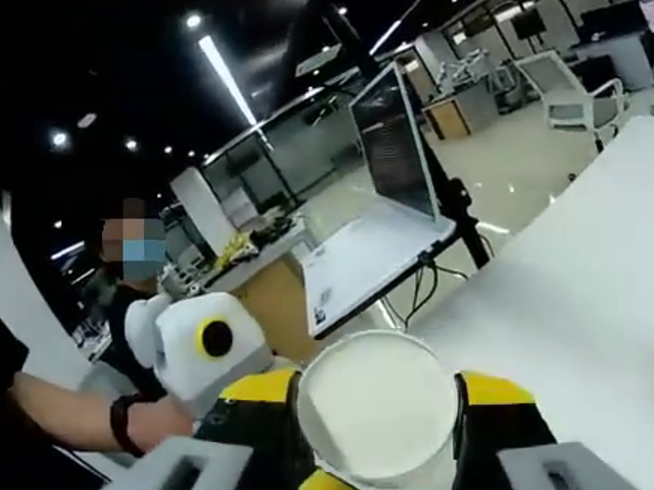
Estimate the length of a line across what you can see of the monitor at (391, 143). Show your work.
Real size: about 22.8 cm
Opposite edges: (373, 81), (411, 209)
Apparent size = sqrt((411 - 373)^2 + (209 - 81)^2) = 134 px
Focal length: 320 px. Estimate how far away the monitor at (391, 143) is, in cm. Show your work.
Distance = focal length * real size / apparent size = 320 * 22.8 / 134 = 54.4 cm
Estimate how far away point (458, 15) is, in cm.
503.0
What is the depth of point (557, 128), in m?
1.743
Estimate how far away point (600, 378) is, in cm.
25.7
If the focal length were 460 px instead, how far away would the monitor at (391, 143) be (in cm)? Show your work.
Distance = focal length * real size / apparent size = 460 * 22.8 / 134 = 78.3 cm
